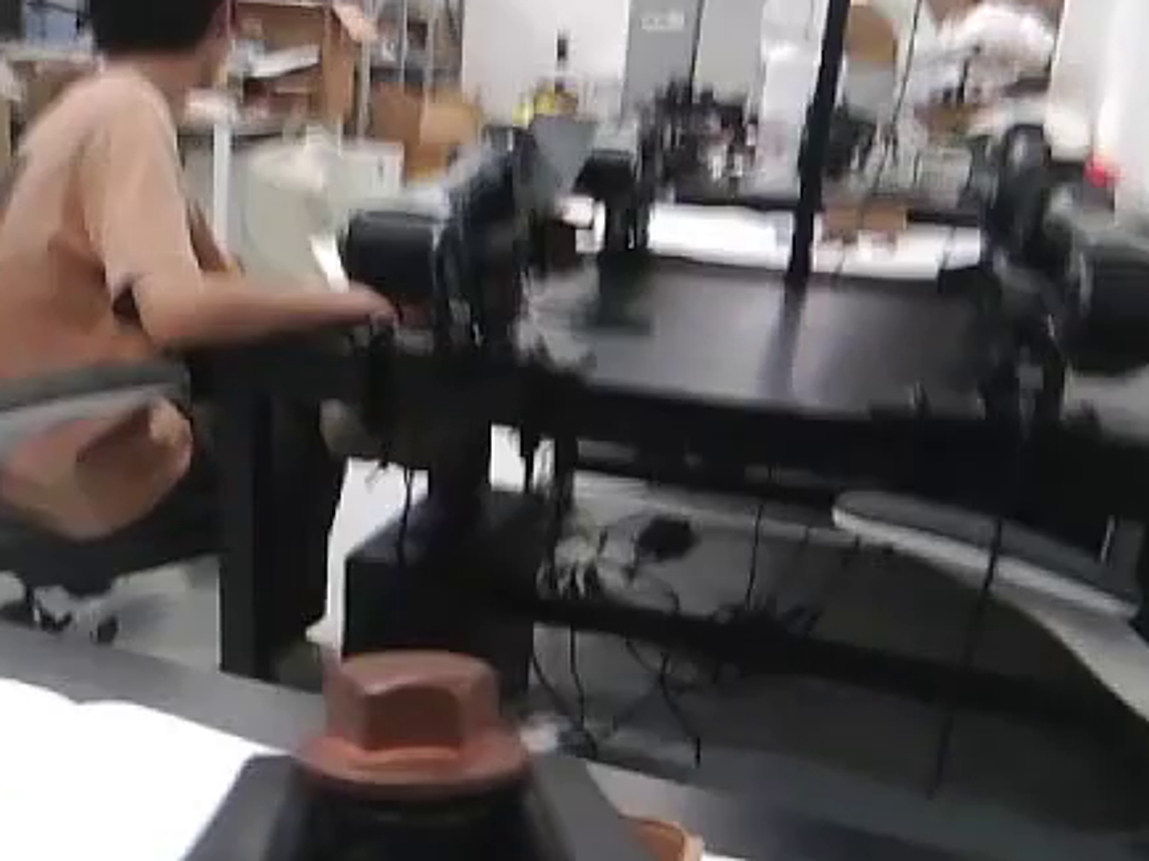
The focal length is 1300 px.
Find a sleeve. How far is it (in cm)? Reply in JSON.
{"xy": [133, 178], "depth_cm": 147.7}
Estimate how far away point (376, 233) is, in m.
1.089
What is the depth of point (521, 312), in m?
1.443
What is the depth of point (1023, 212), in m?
1.159
